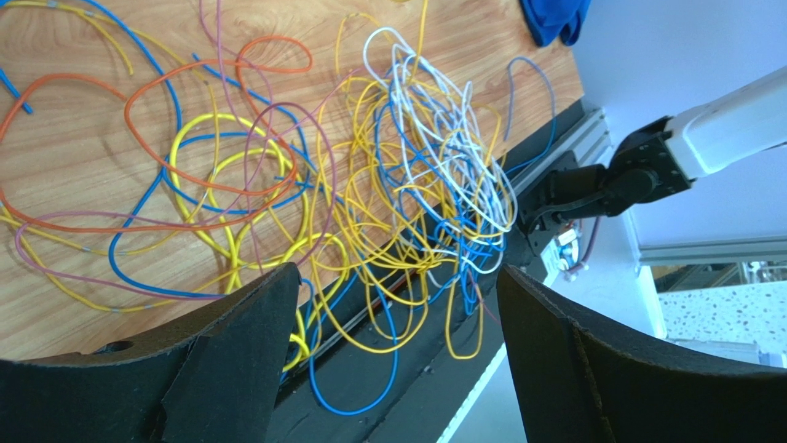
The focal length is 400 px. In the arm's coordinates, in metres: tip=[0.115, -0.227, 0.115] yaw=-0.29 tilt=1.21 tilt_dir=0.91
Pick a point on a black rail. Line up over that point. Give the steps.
Black rail: at (407, 378)
Going straight down, the gripper lands at: (261, 283)
Offset right in the picture ≈ 0.119 m
Offset up in the picture ≈ -0.066 m
Picture right, in the arm's axes = (cos(yaw), sin(yaw)) = (cos(-0.29), sin(-0.29)) = (0.958, -0.286)
Picture up, in the arm's axes = (-sin(yaw), cos(yaw)) = (0.286, 0.958)
Move = offset right × picture right + offset up × picture up = 0.119 × (0.958, -0.286) + (-0.066) × (0.286, 0.958) = (0.095, -0.097) m
Target = tip + move = (0.115, -0.227) + (0.095, -0.097) = (0.210, -0.324) m
Length of the move = √(0.095² + (-0.097)²) = 0.136 m
Lined up to begin with (within 0.02 m)? 0.136 ≥ 0.02, so no
